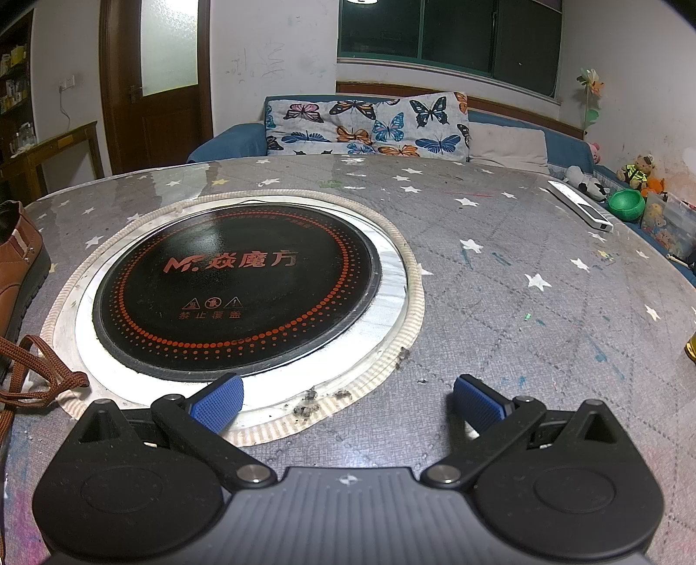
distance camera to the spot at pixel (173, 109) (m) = 1.75
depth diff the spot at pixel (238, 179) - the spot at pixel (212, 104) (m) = -1.20
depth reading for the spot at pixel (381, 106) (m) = 1.52
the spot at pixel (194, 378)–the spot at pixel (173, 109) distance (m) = 2.41
